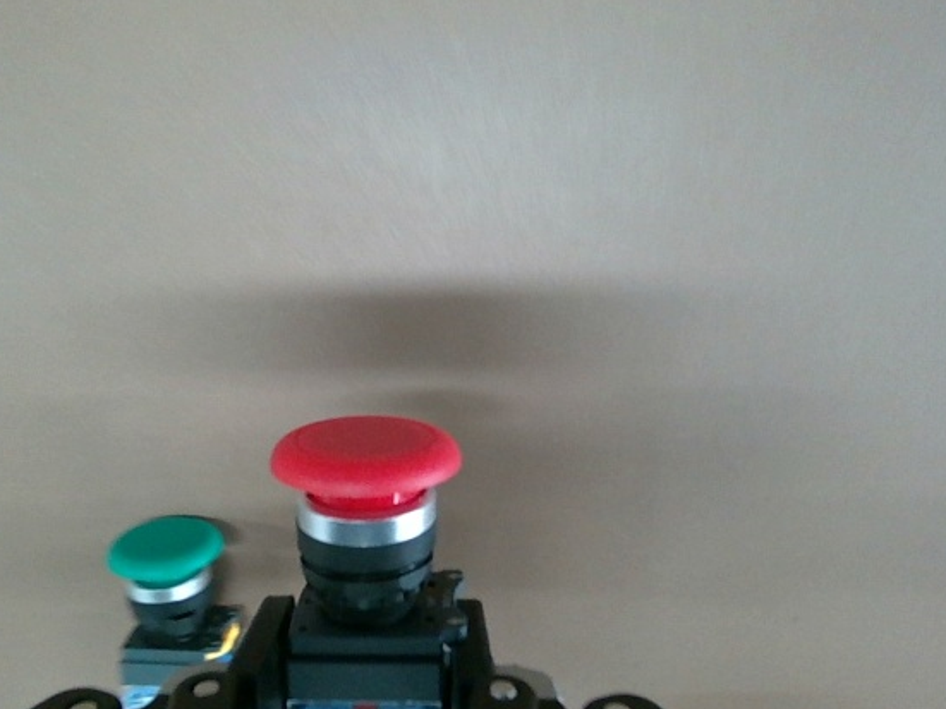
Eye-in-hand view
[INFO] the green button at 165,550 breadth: 0.04 meters
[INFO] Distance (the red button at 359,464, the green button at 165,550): 0.13 meters
